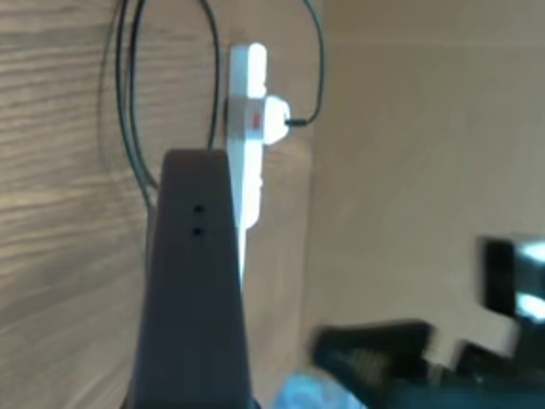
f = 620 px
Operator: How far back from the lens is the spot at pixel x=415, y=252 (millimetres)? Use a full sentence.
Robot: The depth of the spot at pixel x=415, y=252 is 1044 millimetres.
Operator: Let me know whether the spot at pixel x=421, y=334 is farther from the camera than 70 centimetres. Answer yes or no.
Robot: No.
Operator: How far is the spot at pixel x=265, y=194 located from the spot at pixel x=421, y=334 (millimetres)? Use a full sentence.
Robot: The spot at pixel x=265, y=194 and the spot at pixel x=421, y=334 are 492 millimetres apart.
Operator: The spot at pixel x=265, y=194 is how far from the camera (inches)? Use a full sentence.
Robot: The camera sees the spot at pixel x=265, y=194 at a depth of 33.2 inches.
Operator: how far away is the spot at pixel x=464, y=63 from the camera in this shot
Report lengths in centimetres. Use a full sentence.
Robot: The camera sees the spot at pixel x=464, y=63 at a depth of 98.2 centimetres.
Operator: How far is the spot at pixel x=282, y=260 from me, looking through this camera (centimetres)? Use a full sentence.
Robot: The estimated depth of the spot at pixel x=282, y=260 from the camera is 96.3 centimetres.
